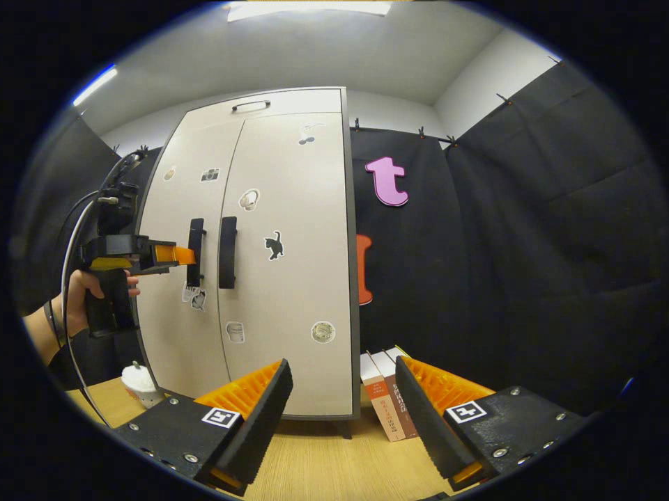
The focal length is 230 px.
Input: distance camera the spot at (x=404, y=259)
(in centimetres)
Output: Roughly 87.5 cm.
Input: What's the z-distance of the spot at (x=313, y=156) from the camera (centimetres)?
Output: Somewhere near 44.5 cm.
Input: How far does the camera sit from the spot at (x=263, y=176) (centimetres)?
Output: It's roughly 43.5 cm from the lens.
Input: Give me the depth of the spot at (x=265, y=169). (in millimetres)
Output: Depth: 439 mm.
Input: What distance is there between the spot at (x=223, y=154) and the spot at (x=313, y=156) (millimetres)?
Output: Just about 229 mm.
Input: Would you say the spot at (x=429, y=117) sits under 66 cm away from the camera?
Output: no
